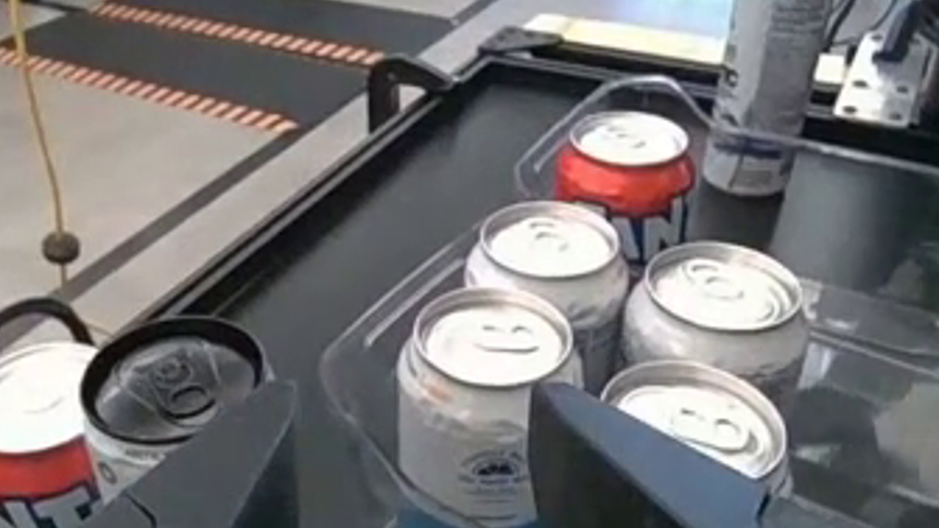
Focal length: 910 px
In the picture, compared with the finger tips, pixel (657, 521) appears lower.
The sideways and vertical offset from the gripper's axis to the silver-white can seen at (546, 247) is 69 millimetres right and 62 millimetres down.
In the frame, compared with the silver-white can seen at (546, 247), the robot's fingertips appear lower.
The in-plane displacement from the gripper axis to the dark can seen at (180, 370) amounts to 59 millimetres left and 65 millimetres down.
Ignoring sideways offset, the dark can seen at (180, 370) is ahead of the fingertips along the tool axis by 144 millimetres.
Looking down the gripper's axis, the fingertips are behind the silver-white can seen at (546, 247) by 247 millimetres.
